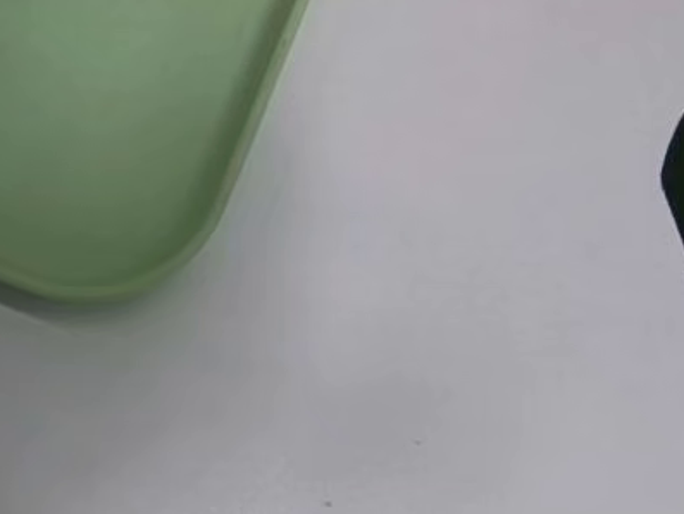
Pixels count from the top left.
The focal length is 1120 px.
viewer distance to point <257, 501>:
0.256 metres
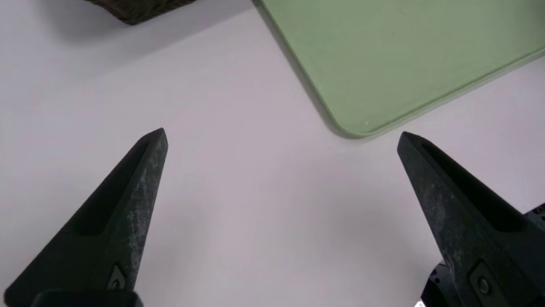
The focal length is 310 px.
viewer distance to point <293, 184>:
0.339 metres
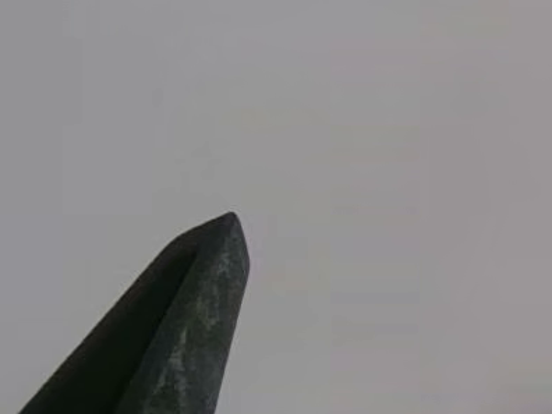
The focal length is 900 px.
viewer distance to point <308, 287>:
0.220 metres
